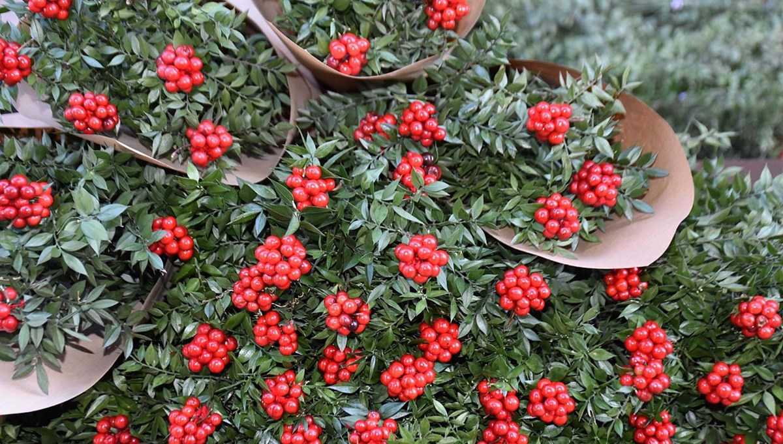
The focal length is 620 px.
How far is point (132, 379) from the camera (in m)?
0.508
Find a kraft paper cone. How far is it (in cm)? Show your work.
Pixel: (658, 196)
Endpoints: (624, 93), (631, 265)
Size in the image = √((631 - 624)² + (265 - 93)²) = 172 px
True size ≈ 14.4 cm
Distance from the camera = focal length · true size / size in the image = 620 · 14.4 / 172 = 51.9 cm
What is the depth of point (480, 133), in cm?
52.9
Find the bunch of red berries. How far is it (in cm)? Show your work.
Pixel: (647, 360)
Endpoints: (645, 401), (650, 321)
Size in the image = √((650 - 645)² + (401 - 321)²) = 80 px
True size ≈ 6.3 cm
Distance from the camera = focal length · true size / size in the image = 620 · 6.3 / 80 = 48.8 cm
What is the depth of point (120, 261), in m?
0.507
